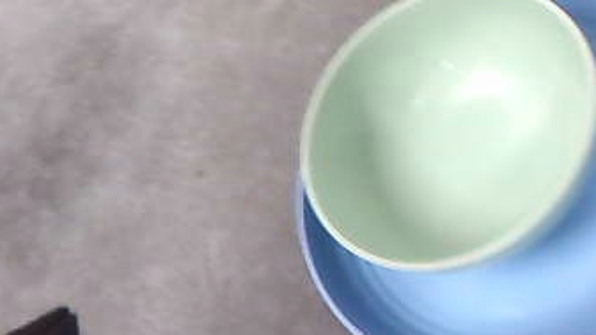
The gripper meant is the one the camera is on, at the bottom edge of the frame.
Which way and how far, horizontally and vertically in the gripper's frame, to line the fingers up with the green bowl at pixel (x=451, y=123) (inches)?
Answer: right: 1.5, then down: 2.5
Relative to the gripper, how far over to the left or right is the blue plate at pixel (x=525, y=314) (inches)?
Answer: right: 2.6
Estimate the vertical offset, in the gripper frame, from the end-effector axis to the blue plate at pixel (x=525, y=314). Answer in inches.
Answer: down: 4.8
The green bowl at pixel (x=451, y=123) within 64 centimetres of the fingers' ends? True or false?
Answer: True
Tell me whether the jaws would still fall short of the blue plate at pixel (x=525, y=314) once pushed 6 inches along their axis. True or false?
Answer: True
